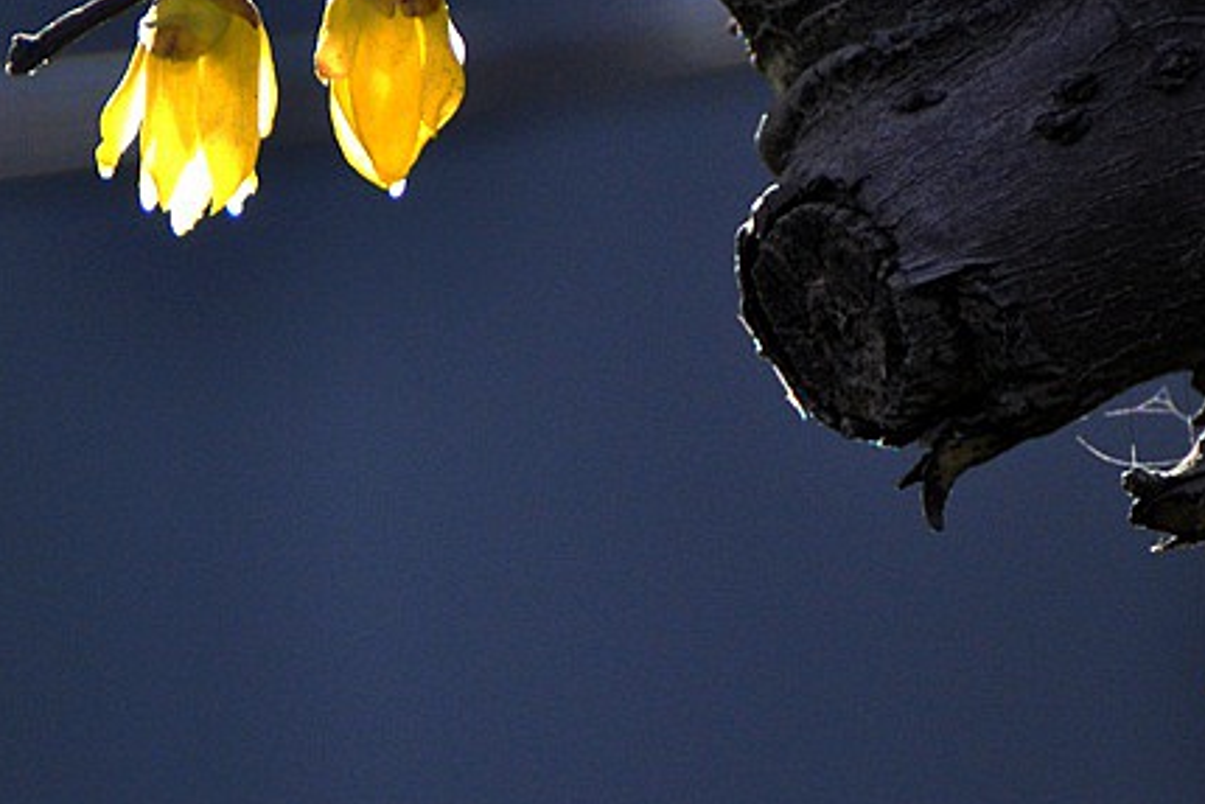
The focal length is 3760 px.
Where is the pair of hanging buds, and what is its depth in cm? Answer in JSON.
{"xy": [236, 88], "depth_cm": 28.7}
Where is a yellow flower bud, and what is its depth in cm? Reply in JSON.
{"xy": [194, 102], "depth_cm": 28.7}
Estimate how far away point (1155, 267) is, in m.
0.28
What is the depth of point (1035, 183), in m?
0.28
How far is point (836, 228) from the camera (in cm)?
28.0
